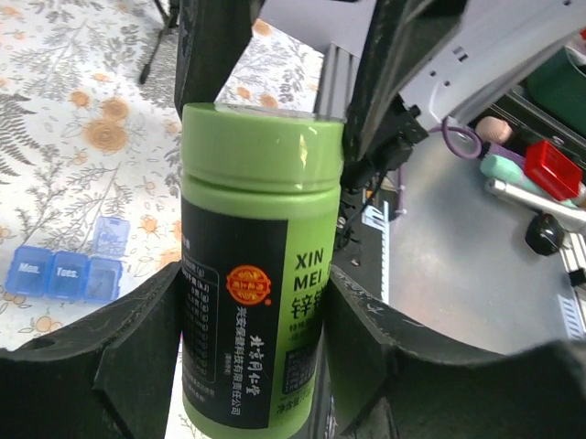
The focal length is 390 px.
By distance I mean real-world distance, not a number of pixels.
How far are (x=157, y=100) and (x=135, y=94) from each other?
2.6 cm

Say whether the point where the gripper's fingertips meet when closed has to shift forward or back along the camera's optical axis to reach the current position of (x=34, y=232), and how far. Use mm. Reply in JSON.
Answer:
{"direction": "forward", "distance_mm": 187}

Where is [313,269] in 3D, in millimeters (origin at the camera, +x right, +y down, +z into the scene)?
(6, 15, 122)

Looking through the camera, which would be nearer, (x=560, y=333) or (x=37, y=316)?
(x=37, y=316)

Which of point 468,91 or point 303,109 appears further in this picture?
point 303,109

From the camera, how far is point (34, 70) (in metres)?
0.42

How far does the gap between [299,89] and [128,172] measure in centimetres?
32.6

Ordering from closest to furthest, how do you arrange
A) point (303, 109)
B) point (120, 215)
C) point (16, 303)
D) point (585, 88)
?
point (16, 303), point (120, 215), point (303, 109), point (585, 88)

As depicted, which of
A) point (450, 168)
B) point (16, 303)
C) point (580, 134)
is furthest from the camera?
point (580, 134)

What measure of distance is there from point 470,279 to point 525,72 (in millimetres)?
399

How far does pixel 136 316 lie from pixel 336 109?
60.0cm

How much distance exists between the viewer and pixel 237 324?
117mm

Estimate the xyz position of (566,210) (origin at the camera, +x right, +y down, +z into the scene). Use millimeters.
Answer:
(490, -15, 750)

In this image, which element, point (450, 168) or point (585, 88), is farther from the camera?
point (585, 88)

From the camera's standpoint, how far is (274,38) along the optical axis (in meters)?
0.67

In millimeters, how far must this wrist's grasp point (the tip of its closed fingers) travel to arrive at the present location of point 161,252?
265

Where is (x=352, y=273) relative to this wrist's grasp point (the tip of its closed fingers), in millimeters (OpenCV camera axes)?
(85, 45, 333)

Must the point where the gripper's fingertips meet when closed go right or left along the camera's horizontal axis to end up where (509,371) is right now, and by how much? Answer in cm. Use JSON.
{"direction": "right", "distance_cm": 3.9}

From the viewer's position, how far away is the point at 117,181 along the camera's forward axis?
1.312 ft

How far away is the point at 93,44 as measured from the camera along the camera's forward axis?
0.47m

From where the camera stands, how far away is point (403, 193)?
0.60 meters

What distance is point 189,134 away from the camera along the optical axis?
0.11 metres

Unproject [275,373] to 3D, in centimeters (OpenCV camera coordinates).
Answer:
(-0.6, 4.9, 12.4)

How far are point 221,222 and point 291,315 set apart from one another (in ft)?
0.12

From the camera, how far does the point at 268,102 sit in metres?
0.58

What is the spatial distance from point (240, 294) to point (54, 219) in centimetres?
31.4

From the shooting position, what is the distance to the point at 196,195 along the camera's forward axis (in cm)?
11.2
